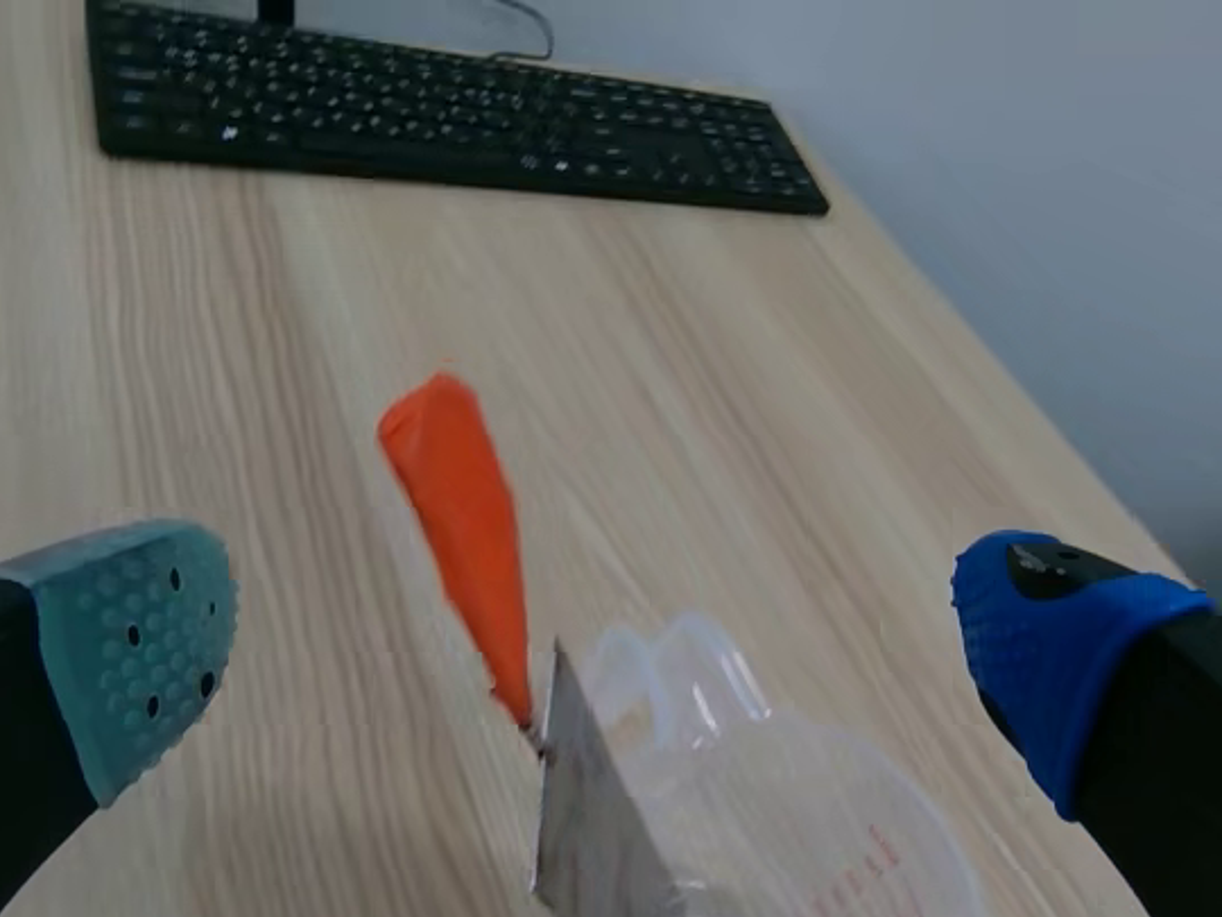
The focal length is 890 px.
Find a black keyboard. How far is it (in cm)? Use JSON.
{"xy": [437, 112], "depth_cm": 47.9}
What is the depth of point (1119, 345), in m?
0.730
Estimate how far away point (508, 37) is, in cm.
69.5
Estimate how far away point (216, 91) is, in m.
0.424
